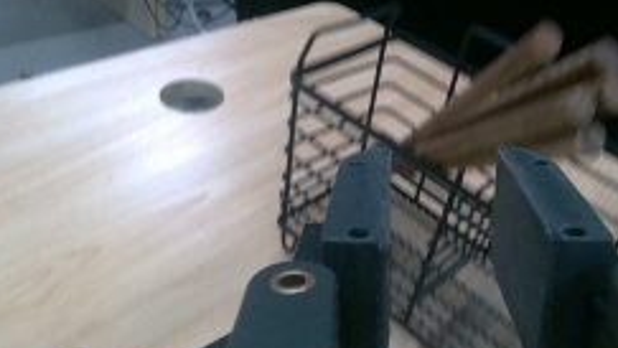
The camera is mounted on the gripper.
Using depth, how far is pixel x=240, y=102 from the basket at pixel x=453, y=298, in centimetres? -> About 23.8 centimetres.
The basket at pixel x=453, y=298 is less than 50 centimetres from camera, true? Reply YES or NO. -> YES.
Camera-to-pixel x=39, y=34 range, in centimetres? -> About 170.8 centimetres.
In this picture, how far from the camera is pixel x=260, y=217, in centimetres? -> About 36.2 centimetres.
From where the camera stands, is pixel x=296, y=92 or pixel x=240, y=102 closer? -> Pixel x=296, y=92.
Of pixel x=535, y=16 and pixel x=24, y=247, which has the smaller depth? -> Pixel x=24, y=247.
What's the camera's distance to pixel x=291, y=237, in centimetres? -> About 34.5 centimetres.
